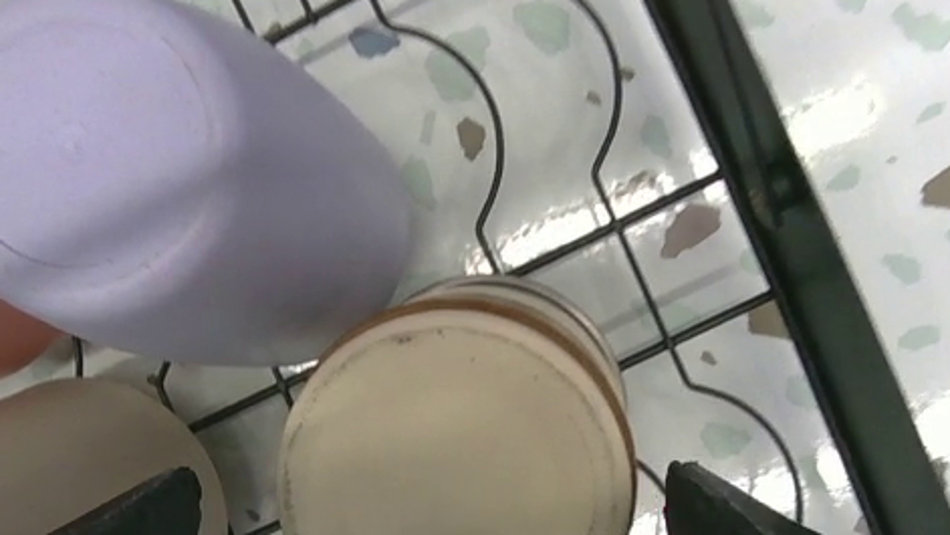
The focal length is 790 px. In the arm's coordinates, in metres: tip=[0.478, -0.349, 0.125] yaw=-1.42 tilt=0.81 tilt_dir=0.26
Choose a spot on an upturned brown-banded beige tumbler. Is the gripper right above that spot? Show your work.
Upturned brown-banded beige tumbler: pixel (458, 479)
Going straight down, the gripper lands at: (433, 477)
Error right in the picture ≈ 0.006 m
Error up in the picture ≈ 0.002 m
Picture right, in the arm's axes = (cos(yaw), sin(yaw)) = (cos(-1.42), sin(-1.42)) = (0.150, -0.989)
Picture up, in the arm's axes = (-sin(yaw), cos(yaw)) = (0.989, 0.150)
Move = error right · picture right + error up · picture up = 0.006 · (0.150, -0.989) + 0.002 · (0.989, 0.150) = (0.003, -0.006) m
New position = tip + move = (0.478, -0.349) + (0.003, -0.006) = (0.481, -0.355) m
Length of the move = √(0.003² + (-0.006)²) = 0.007 m
Lined up (within 0.02 m)? 0.007 < 0.02, so yes
